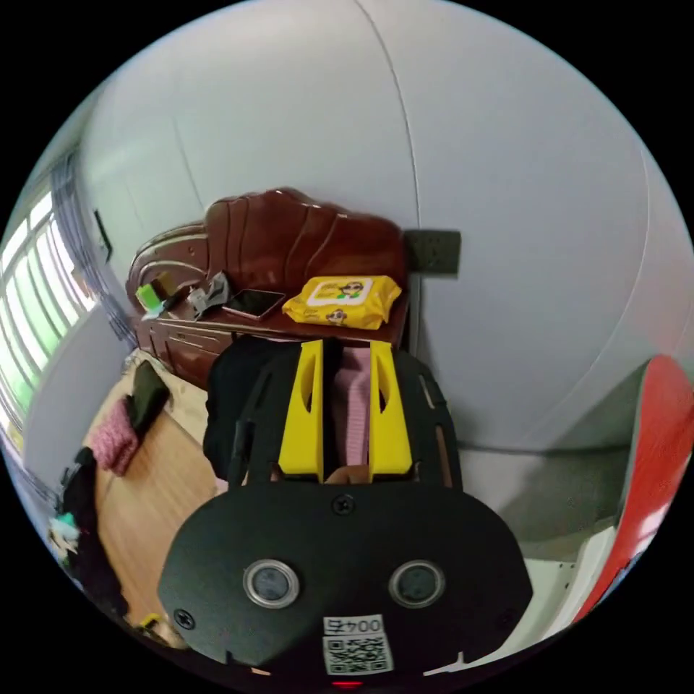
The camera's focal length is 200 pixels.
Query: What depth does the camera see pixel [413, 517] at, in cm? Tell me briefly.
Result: Depth: 4.1 cm.
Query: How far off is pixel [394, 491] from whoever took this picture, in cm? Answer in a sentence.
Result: That's 4.8 cm.
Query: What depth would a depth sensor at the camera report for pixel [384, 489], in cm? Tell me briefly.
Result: 4.9 cm from the camera.
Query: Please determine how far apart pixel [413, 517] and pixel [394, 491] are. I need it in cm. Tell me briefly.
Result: roughly 1.0 cm
